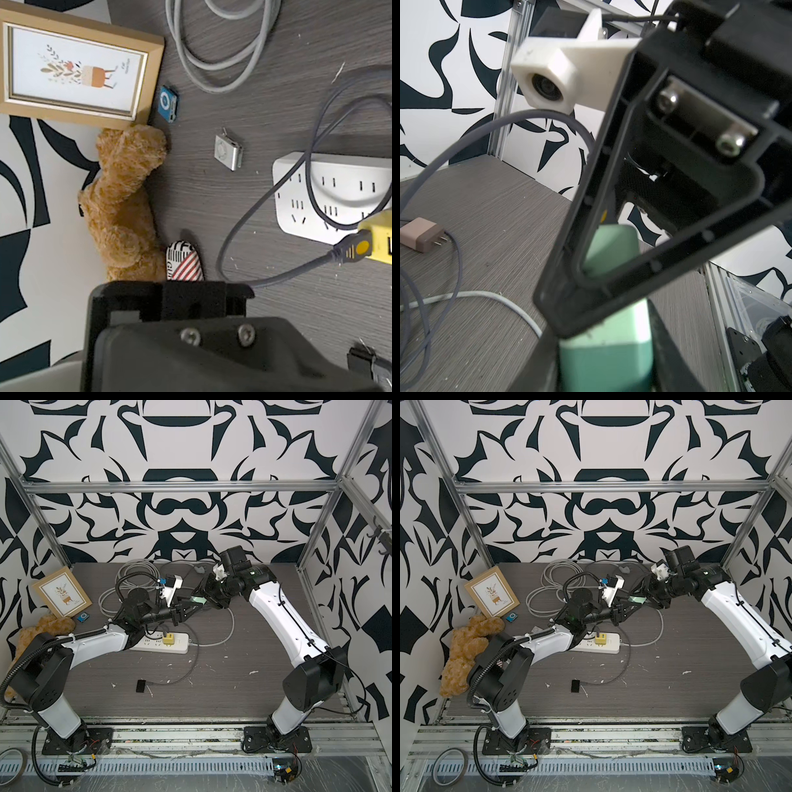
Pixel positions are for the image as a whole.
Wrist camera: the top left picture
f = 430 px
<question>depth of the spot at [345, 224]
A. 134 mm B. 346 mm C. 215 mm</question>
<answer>B. 346 mm</answer>
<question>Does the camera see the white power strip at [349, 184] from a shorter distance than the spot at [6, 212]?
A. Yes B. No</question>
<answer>A. Yes</answer>
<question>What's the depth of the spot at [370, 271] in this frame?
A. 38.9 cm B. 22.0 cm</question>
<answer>A. 38.9 cm</answer>
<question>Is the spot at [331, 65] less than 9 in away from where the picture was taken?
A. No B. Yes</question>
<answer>A. No</answer>
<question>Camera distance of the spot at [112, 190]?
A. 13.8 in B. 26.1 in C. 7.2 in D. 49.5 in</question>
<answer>B. 26.1 in</answer>
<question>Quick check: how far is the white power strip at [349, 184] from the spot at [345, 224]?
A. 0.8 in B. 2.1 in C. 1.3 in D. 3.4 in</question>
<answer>C. 1.3 in</answer>
